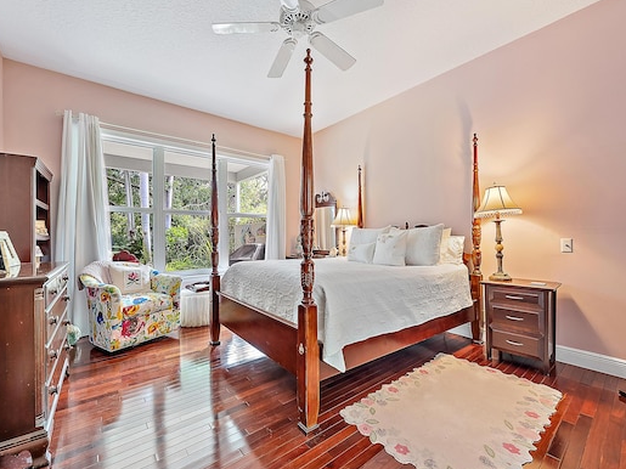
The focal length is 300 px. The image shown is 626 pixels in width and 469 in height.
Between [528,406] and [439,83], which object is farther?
[439,83]

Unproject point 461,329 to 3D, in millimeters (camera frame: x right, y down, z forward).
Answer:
(1610, 1042, 3410)

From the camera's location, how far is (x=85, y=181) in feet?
10.5

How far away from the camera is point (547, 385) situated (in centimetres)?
231

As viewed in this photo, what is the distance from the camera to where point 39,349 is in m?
1.42

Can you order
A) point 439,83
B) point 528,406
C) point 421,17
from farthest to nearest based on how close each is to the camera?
point 439,83 > point 421,17 > point 528,406

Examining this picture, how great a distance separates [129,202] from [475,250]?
4.09 metres

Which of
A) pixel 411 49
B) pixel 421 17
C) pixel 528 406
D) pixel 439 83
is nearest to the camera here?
pixel 528 406

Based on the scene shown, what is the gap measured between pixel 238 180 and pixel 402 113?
2565 millimetres

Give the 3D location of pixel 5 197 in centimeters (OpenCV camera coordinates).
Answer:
(-238, -29, 220)

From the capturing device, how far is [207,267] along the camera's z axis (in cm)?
442

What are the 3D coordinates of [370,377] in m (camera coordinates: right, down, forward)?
(0.44, 1.12, 2.41)

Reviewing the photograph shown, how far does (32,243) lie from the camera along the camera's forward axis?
2.26 m

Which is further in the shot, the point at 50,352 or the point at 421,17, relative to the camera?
the point at 421,17

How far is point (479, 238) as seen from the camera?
3158 millimetres

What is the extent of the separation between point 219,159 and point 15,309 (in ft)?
11.1

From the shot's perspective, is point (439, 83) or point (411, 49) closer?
point (411, 49)

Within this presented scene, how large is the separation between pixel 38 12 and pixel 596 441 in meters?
4.63

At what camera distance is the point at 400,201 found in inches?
156

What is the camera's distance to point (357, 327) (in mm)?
2015

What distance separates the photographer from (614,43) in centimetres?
243

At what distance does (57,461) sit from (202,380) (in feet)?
3.02

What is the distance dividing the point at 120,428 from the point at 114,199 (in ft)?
9.32
